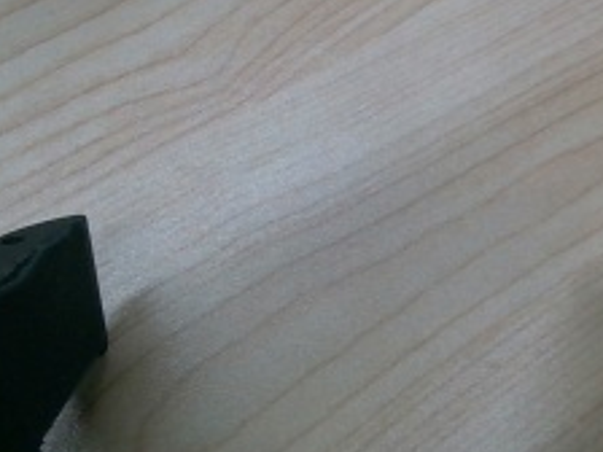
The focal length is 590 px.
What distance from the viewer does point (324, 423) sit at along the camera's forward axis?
0.090m

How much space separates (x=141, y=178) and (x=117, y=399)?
40 mm

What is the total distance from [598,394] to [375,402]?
3.6 centimetres

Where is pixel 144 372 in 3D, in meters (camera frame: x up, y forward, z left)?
(-0.024, 0.095, 0.025)

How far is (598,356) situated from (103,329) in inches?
3.18

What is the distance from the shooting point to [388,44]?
0.121 meters

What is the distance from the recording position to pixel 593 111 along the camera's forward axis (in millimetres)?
113

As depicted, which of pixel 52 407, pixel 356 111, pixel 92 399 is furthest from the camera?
pixel 356 111

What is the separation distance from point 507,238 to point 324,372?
0.132 ft

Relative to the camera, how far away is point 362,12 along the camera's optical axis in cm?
12.5

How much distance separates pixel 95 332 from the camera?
0.089 m

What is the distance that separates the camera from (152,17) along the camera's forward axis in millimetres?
126

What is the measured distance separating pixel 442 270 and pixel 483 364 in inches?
0.68

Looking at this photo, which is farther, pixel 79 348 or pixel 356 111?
pixel 356 111

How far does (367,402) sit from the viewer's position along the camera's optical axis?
9.1 cm

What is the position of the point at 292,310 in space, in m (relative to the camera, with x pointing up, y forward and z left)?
(-0.014, 0.098, 0.001)

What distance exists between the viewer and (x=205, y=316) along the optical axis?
98 millimetres

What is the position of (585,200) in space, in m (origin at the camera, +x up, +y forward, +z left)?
(0.005, 0.104, -0.053)

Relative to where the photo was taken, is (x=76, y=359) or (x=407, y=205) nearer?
(x=76, y=359)

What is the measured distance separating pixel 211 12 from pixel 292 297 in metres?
0.065

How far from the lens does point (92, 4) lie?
0.420 feet

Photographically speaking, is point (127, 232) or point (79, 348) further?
point (127, 232)

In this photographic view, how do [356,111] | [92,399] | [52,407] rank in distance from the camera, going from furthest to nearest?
1. [356,111]
2. [92,399]
3. [52,407]
